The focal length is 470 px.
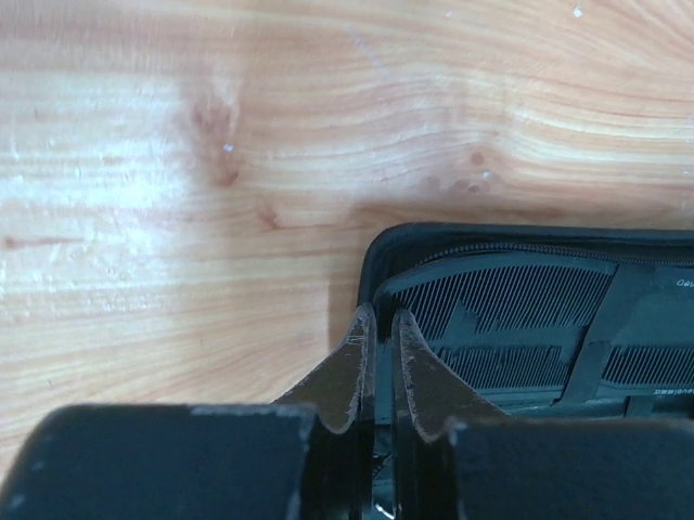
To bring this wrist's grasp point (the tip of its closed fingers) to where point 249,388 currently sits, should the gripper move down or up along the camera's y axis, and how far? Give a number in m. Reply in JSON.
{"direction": "down", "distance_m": 0.031}

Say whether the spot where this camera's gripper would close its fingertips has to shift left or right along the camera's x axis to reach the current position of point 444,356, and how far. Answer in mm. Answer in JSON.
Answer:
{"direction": "right", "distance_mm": 27}

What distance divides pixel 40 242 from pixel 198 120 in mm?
61

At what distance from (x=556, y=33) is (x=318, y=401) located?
0.155 metres

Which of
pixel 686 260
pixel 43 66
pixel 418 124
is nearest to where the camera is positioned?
pixel 43 66

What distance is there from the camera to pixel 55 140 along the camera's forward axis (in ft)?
0.466

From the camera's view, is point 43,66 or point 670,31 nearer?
point 43,66

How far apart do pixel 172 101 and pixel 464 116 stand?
0.096 m

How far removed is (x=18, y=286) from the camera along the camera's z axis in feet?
0.505

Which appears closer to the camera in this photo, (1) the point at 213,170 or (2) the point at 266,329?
(1) the point at 213,170

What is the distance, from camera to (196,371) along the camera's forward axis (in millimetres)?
177

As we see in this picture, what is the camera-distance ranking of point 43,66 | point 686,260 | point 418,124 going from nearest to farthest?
point 43,66
point 418,124
point 686,260

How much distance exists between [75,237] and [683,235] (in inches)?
9.23

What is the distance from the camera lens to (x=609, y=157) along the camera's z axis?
18.3cm

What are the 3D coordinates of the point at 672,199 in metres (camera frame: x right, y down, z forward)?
(0.146, -0.027, 0.197)

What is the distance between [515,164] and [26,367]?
0.185 meters

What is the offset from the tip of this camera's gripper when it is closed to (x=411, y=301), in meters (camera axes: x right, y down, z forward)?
(0.012, -0.003, 0.024)

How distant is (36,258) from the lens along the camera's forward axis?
0.152 m

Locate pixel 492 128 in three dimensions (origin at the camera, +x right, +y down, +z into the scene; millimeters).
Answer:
(54, -48, 168)

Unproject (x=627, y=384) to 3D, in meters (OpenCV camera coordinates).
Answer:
(0.138, 0.061, 0.217)

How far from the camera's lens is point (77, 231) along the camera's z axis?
0.152m

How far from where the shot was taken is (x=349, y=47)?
0.149 meters

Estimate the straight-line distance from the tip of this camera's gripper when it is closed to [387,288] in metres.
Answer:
0.020

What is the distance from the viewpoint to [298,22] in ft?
0.471

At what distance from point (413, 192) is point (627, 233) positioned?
3.81 inches

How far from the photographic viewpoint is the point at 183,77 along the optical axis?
0.468ft
